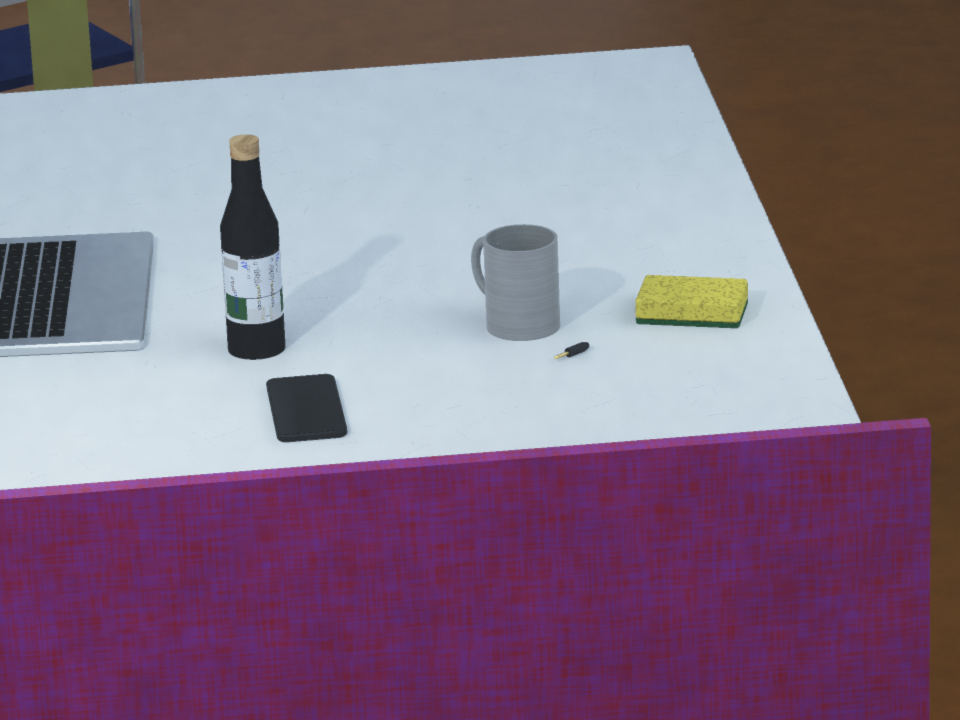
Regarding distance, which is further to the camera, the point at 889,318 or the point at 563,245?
the point at 889,318

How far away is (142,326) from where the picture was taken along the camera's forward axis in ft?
15.173

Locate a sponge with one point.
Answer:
(691, 301)

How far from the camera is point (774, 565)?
4.095m

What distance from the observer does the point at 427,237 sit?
485.5 cm

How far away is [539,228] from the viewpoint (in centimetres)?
460.6

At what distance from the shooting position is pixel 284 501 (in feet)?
13.176

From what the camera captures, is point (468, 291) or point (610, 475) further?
point (468, 291)

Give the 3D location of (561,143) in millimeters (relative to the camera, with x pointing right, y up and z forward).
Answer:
(94, 249, 5105)

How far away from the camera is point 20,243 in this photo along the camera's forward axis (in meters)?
4.847

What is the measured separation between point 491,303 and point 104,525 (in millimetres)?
709

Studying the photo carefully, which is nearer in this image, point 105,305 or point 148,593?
point 148,593

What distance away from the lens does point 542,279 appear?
4.563m

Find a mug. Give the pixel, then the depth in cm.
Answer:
(519, 281), 455.7 cm

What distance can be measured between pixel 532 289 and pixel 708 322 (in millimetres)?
189

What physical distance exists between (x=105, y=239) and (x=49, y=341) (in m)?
0.281

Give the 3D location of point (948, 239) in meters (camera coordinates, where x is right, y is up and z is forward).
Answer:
(0.735, 0.189, 6.959)

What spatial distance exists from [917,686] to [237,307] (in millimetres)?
843

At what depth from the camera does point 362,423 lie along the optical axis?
440.9 cm
